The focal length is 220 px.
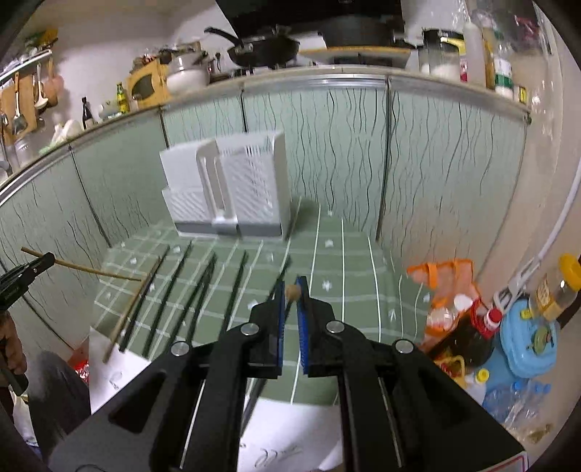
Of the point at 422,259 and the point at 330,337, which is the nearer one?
the point at 330,337

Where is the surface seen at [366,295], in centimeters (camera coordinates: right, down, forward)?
(10.8, 8.7, 28.7)

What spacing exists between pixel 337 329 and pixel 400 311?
252 mm

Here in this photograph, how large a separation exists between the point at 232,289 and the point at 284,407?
18.7 centimetres

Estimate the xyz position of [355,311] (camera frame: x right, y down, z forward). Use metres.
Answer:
(0.089, 0.104, 0.272)

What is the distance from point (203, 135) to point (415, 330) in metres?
0.880

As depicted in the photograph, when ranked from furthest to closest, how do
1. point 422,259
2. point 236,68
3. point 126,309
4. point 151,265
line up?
point 236,68, point 422,259, point 151,265, point 126,309

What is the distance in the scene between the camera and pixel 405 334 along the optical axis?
0.260 m

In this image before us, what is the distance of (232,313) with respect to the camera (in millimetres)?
284

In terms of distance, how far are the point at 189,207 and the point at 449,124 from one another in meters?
0.638

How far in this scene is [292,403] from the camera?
0.183 metres

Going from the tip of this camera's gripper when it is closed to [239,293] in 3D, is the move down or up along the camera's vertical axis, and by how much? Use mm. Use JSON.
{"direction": "down", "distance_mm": 53}

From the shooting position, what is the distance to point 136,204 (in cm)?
78.4

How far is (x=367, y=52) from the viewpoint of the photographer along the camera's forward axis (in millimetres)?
538

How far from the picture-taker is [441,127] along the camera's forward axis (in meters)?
0.423

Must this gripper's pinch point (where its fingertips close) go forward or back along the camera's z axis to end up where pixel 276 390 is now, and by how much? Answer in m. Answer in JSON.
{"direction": "forward", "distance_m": 0.068}

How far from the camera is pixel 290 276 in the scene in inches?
13.25

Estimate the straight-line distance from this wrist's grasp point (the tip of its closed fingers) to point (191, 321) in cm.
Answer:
21.6

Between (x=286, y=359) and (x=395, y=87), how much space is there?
23.79 inches

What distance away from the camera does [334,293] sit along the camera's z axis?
0.994ft

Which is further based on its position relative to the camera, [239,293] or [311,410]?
[239,293]

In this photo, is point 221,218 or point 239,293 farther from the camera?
point 221,218

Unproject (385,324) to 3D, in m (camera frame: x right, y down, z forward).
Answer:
(0.124, 0.119, 0.250)

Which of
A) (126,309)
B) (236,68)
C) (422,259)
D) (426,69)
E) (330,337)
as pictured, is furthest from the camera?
(236,68)

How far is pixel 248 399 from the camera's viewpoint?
188 mm

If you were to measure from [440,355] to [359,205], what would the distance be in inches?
20.19

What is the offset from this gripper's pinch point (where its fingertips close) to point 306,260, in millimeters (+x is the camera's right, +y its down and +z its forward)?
(28, 10, 233)
